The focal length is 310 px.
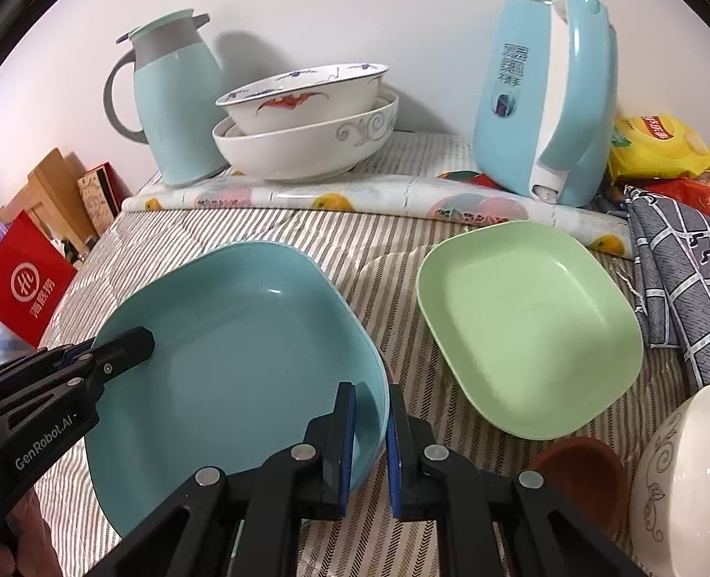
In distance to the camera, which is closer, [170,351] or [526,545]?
[526,545]

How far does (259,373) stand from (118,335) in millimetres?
92

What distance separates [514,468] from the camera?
0.13 metres

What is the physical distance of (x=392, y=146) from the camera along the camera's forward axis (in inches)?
13.52

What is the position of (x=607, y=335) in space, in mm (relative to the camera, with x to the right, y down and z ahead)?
(175, 28, 159)

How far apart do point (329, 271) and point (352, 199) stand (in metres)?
0.07

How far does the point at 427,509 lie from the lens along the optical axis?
0.192ft

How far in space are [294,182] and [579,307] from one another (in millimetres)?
265

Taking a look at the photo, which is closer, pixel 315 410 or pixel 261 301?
pixel 315 410

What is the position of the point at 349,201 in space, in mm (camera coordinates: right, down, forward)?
(-5, -74, 255)

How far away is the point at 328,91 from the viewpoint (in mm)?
216

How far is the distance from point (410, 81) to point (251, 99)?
0.722ft

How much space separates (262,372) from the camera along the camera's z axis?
14.0cm

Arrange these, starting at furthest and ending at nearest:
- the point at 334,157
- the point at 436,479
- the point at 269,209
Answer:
1. the point at 269,209
2. the point at 334,157
3. the point at 436,479

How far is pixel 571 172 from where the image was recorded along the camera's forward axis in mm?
205

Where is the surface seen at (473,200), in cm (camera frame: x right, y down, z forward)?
(9.3, -7.1, 22.6)

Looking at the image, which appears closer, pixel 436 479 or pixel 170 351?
pixel 436 479

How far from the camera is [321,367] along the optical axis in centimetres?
13.6

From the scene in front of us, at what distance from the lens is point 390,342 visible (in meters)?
0.19

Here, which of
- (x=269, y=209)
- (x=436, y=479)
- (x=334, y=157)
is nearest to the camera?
(x=436, y=479)

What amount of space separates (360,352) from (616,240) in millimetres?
243

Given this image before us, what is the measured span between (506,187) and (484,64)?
18.1 centimetres

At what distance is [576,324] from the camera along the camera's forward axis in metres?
0.18
